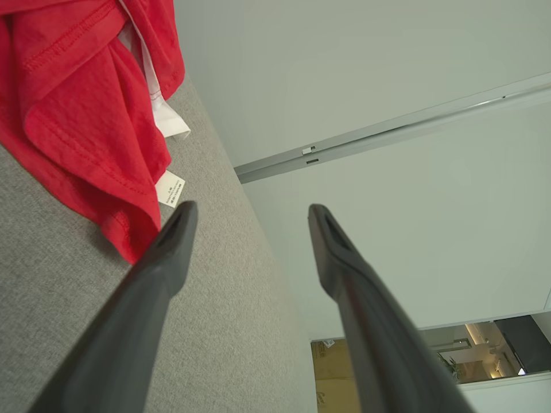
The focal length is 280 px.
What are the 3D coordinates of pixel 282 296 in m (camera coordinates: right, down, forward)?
(0.011, 0.164, 0.516)

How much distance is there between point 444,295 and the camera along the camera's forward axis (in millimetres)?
995

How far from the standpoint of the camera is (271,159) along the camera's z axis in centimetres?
74.1

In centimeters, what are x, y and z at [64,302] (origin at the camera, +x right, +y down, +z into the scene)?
(-10.5, 4.8, 12.8)

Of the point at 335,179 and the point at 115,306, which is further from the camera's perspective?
the point at 335,179

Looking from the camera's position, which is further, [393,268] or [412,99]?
[393,268]

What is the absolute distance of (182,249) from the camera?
0.086 m

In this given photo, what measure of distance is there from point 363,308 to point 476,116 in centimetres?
74.5

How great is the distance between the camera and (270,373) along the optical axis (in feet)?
1.188

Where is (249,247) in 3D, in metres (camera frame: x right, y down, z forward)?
(-0.037, 0.059, 0.405)

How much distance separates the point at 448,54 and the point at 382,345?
0.692 meters

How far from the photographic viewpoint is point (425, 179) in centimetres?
75.0

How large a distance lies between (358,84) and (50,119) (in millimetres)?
619

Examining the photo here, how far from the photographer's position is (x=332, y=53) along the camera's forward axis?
57.6 cm

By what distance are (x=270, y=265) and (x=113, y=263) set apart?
36.2 cm

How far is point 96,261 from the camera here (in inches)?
5.86

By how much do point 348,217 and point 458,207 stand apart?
28.1cm

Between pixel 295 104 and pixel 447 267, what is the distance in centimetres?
69.5

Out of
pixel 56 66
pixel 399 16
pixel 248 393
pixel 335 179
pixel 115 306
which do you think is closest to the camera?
pixel 115 306

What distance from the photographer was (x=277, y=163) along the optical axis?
0.748 metres

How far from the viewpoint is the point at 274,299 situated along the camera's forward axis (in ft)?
1.499

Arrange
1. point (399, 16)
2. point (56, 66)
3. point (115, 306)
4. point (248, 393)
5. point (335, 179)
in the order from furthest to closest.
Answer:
point (335, 179) → point (399, 16) → point (248, 393) → point (56, 66) → point (115, 306)

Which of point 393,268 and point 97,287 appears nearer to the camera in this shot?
point 97,287
